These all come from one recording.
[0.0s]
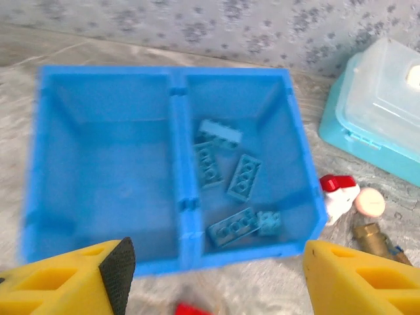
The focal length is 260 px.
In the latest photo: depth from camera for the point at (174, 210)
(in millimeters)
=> 364
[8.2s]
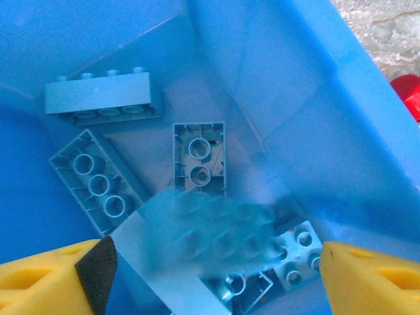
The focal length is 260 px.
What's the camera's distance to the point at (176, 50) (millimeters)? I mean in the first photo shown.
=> 482
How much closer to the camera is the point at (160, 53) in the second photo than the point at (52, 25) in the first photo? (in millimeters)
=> 261
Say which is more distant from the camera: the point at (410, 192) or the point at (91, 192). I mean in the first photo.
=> point at (410, 192)
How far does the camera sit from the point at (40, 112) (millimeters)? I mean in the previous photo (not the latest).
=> 268
